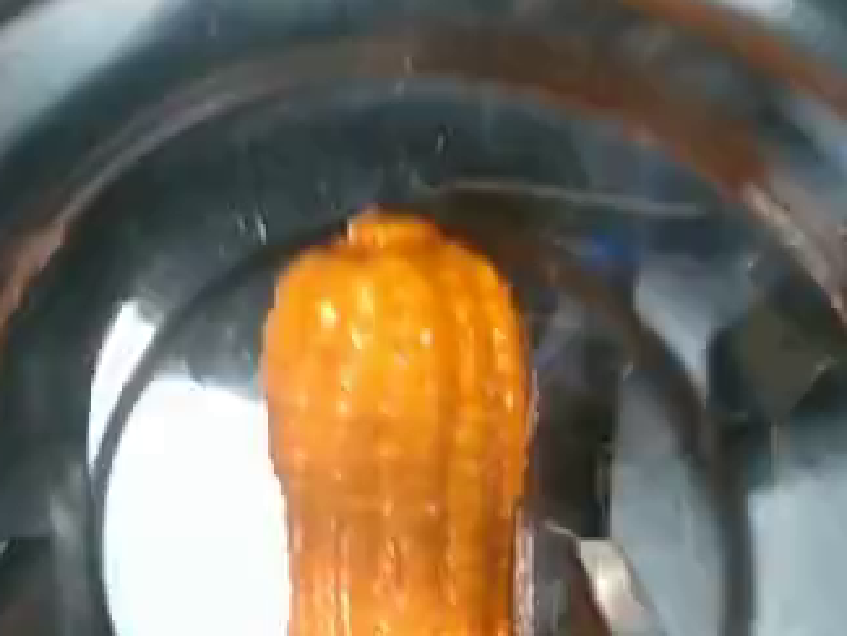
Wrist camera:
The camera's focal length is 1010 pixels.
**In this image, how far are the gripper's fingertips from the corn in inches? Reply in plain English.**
The gap from the gripper tips to the corn is around 1.4 inches.

